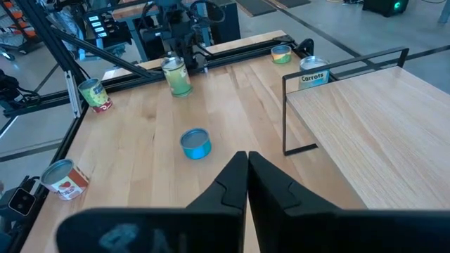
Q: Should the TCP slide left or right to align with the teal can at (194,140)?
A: It's left for the teal can at (194,140).
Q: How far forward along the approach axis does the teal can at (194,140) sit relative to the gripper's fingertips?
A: Approximately 36.1 cm.
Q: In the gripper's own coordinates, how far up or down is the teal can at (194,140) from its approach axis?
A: Move the gripper 15.0 cm down.
